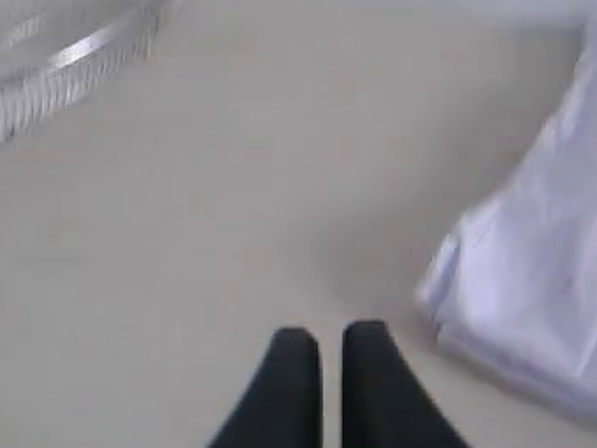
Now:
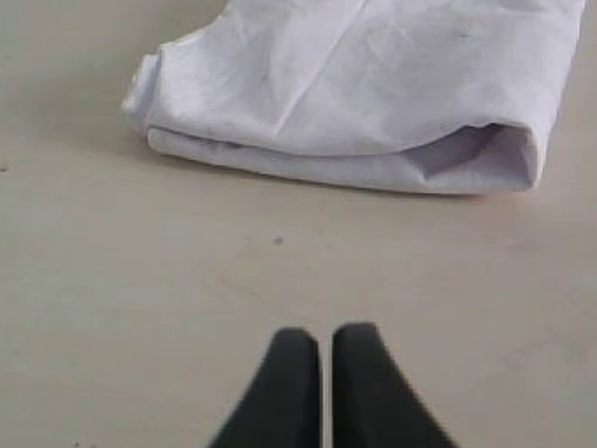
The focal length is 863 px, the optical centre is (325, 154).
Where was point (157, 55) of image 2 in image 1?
[455, 239]
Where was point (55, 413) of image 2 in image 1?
out of view
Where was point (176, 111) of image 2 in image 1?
[472, 315]
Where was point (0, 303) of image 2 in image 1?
out of view
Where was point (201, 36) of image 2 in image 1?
[498, 207]
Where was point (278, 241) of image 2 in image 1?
out of view
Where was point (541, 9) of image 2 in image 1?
out of view
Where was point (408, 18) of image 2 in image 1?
out of view
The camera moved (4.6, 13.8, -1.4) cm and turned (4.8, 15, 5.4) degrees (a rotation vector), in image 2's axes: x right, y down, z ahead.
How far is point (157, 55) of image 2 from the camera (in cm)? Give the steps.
Same point in image 1: (455, 239)
Lens distortion: small
With the camera's turn undone = (455, 239) rotated by (-4.8, -15, -5.4) degrees = (239, 310)
Shift in y = 310 − 55 = 255 px
Pixels from centre = 310 − 154 = 156 px
Depth = (focal length × move down − pixels from centre × move ahead) / shift = (863 × 13.8 − 156 × (-1.4)) / 255 = (11909.4 − (-218.4)) / 255 = 12127.8 / 255 = 47.6 cm
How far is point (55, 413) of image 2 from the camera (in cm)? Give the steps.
Same point in image 1: out of view, so can't triangulate
Depth by eye ≈ 33.5 cm
